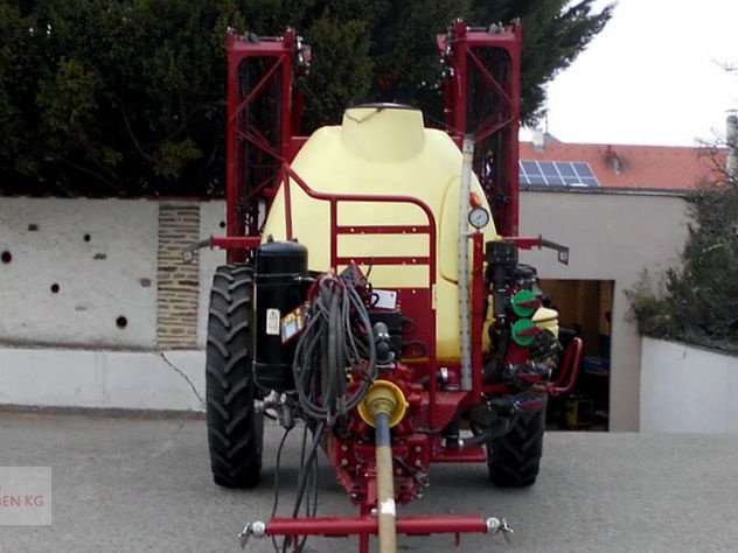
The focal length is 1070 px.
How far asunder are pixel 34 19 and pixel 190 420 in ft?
12.3

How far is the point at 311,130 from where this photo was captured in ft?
31.7

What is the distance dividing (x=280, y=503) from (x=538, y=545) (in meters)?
1.61

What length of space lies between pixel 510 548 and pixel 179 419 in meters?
4.97

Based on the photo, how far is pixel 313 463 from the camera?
5.03m

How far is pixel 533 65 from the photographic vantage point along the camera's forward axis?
451 inches

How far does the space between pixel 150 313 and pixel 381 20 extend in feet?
11.7

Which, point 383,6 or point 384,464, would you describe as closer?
point 384,464

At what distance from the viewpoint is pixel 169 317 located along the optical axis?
9.95 m

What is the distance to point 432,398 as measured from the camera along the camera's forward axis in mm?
5108

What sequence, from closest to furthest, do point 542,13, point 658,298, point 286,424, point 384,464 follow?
point 384,464
point 286,424
point 542,13
point 658,298

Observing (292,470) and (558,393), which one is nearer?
(558,393)

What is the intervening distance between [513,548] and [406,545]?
1.80ft

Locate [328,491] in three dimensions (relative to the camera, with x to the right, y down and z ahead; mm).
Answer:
(-252, 1349, 6685)

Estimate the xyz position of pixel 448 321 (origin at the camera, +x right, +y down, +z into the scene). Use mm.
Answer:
(407, 229, 5424)

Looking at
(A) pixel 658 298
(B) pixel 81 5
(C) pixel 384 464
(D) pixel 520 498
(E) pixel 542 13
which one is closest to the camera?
(C) pixel 384 464

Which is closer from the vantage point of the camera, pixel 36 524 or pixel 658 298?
pixel 36 524

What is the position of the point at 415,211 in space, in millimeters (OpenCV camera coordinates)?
(245, -345, 5675)

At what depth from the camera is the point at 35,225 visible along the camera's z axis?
10014 millimetres

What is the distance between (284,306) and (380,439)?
806 millimetres

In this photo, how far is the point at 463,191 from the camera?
5.59m

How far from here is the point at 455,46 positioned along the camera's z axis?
7.42 metres

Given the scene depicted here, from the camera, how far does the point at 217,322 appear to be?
5926 mm
